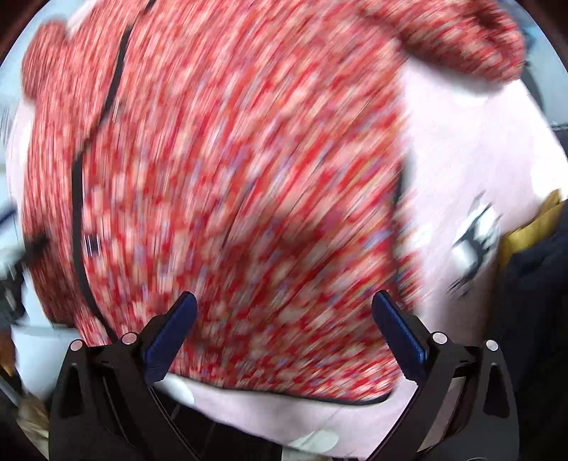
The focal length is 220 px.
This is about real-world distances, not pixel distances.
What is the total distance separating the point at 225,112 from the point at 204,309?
0.529 ft

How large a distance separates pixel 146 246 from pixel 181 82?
0.149m

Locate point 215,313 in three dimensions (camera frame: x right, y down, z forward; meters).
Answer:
(-0.056, 0.068, 0.167)

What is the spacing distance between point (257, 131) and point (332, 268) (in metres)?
0.118

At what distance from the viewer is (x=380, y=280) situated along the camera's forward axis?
0.520 feet

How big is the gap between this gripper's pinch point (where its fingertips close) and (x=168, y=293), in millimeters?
109

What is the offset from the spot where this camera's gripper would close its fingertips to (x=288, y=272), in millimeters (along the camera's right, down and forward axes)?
(3, -6, 31)

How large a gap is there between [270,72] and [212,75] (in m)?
0.050

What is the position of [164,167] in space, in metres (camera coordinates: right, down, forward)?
(-0.096, -0.053, 0.154)

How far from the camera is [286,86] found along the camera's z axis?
0.144 metres

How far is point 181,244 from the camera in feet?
0.530

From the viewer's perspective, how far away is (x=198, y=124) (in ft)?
0.490

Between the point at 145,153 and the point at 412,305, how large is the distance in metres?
0.267

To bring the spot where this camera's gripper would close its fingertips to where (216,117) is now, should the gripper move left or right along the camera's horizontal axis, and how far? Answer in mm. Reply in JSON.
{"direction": "left", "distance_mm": 53}

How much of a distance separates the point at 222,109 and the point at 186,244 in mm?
110

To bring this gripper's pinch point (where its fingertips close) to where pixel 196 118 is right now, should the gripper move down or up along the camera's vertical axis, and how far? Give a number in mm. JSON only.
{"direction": "up", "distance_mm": 128}

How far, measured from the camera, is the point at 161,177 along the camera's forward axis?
15.5 centimetres

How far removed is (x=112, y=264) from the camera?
167 mm

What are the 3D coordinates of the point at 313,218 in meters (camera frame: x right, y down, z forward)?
(0.022, -0.010, 0.155)

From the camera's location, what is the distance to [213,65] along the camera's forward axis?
14.1 cm

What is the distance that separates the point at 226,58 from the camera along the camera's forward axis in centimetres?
14.0

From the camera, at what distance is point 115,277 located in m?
0.168
